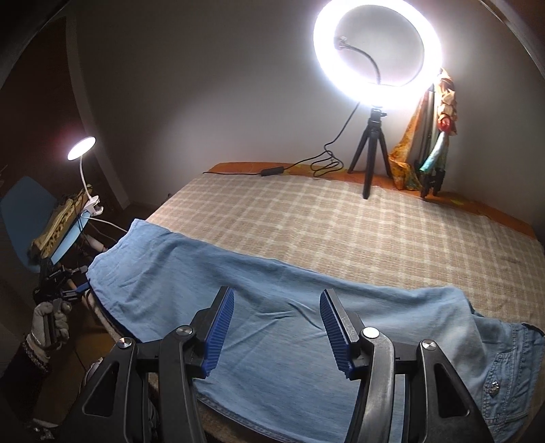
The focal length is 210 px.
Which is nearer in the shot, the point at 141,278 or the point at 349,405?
the point at 349,405

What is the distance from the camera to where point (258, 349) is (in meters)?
0.23

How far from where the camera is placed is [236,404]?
0.552 feet

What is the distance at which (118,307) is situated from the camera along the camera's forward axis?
11.53 inches

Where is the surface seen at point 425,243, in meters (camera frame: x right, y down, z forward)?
(0.288, 0.013, 0.321)

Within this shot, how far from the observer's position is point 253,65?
422mm

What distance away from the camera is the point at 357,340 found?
69mm

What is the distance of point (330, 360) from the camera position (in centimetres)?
19.9

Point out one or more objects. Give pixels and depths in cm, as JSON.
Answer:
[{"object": "light-blue denim pants", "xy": [273, 307], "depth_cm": 26.6}, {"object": "beige checked bed", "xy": [341, 222], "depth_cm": 39.6}]

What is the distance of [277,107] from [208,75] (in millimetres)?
267

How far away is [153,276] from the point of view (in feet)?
1.12

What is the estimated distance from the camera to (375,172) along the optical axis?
1.655 ft

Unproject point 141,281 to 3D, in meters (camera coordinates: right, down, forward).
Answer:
(-0.254, 0.087, 0.335)

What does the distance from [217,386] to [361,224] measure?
36.1 cm

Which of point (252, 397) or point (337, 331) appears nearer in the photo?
point (337, 331)

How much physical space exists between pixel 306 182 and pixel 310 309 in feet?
1.14

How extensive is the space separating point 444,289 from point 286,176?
45.9 centimetres

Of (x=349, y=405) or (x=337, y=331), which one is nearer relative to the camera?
(x=337, y=331)
